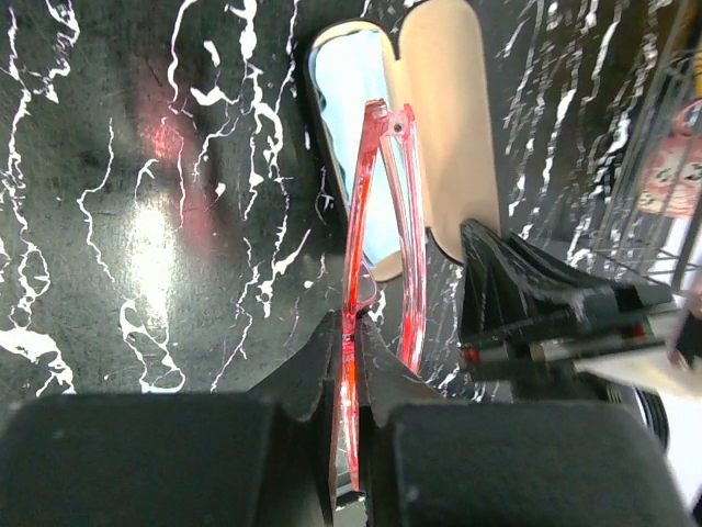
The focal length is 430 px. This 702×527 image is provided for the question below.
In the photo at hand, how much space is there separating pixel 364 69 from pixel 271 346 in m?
0.187

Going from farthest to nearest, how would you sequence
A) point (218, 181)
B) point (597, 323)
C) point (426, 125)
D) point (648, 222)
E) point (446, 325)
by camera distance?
point (648, 222) > point (446, 325) > point (426, 125) > point (218, 181) > point (597, 323)

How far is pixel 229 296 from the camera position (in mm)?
264

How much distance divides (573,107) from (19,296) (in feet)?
1.455

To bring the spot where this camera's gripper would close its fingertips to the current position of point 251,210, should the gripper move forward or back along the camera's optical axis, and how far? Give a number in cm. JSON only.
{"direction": "forward", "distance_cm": 10.2}

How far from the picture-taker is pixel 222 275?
255mm

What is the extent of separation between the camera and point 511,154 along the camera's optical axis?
369 millimetres

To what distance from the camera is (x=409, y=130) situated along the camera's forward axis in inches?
5.29

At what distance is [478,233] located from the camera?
0.849 feet

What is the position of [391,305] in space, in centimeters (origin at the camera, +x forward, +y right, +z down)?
(35.0, 3.1, 3.1)

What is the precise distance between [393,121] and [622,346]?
5.30 inches

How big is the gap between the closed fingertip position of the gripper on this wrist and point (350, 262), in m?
0.022

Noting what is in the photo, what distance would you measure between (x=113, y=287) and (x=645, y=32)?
52.0 centimetres

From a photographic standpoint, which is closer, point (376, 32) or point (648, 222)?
point (376, 32)

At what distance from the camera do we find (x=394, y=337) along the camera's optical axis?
36.7 cm

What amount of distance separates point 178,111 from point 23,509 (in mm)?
214

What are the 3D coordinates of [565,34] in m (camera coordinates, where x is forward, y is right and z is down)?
(0.353, 0.178, -0.195)

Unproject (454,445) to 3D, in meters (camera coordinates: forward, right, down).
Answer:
(0.040, 0.010, 0.017)

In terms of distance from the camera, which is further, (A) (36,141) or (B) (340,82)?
(B) (340,82)

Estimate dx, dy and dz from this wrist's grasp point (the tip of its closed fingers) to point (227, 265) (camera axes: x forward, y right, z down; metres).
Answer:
(0.106, -0.073, -0.021)

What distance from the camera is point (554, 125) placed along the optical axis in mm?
389

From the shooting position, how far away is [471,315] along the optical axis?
0.264 metres

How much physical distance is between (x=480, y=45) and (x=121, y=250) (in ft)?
0.701

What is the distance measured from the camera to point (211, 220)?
0.786 ft

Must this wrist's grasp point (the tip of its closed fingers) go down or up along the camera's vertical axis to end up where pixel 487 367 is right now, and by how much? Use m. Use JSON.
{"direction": "down", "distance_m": 0.035}

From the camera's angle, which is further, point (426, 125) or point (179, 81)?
point (426, 125)

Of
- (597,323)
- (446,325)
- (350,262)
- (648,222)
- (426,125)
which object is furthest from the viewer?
(648,222)
